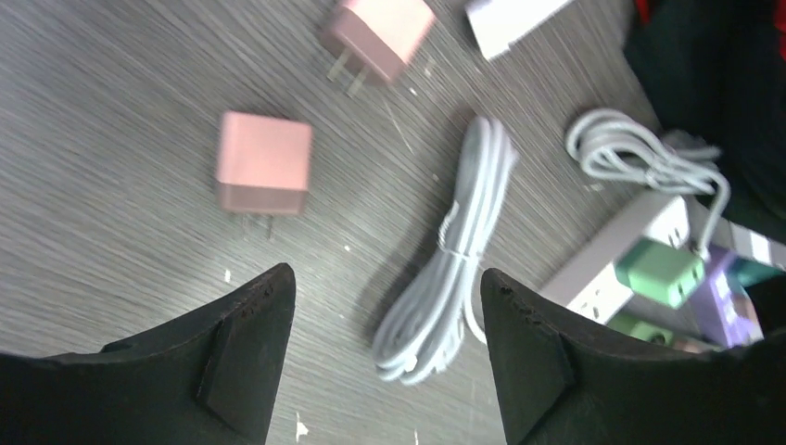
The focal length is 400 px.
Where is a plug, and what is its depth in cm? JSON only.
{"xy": [659, 269], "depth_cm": 30.0}
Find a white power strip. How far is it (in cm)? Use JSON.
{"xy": [585, 289], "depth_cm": 31.5}
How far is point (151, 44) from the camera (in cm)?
17.4
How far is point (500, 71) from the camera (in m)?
0.262
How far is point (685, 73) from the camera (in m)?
0.298
